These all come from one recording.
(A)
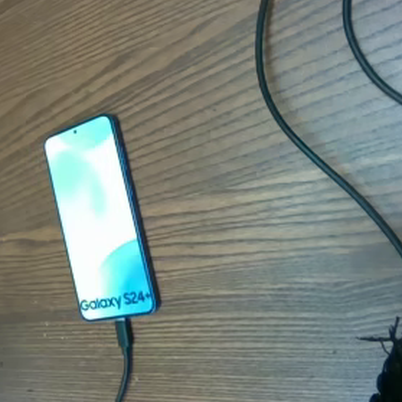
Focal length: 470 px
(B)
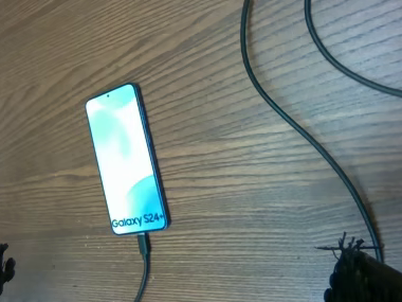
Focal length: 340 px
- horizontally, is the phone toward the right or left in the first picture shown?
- left
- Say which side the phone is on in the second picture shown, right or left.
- left
